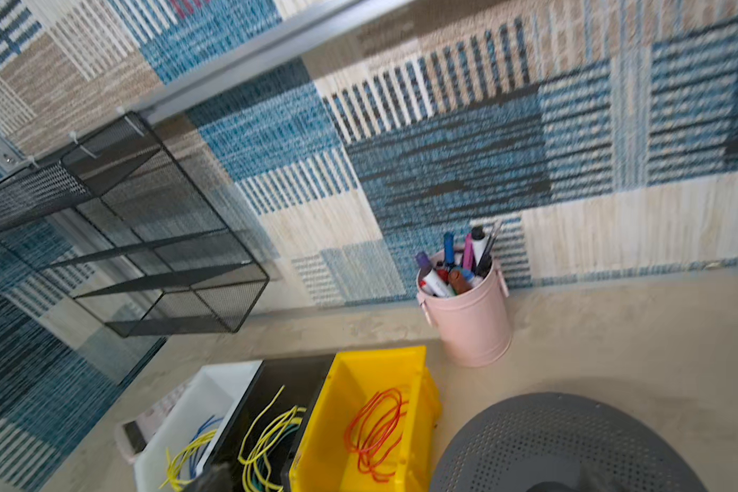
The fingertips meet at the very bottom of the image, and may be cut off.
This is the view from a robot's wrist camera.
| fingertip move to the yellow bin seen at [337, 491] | 7 centimetres to the left, 28 centimetres down, 20 centimetres forward |
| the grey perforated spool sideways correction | 11 centimetres to the right |
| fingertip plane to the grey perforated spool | 15 centimetres |
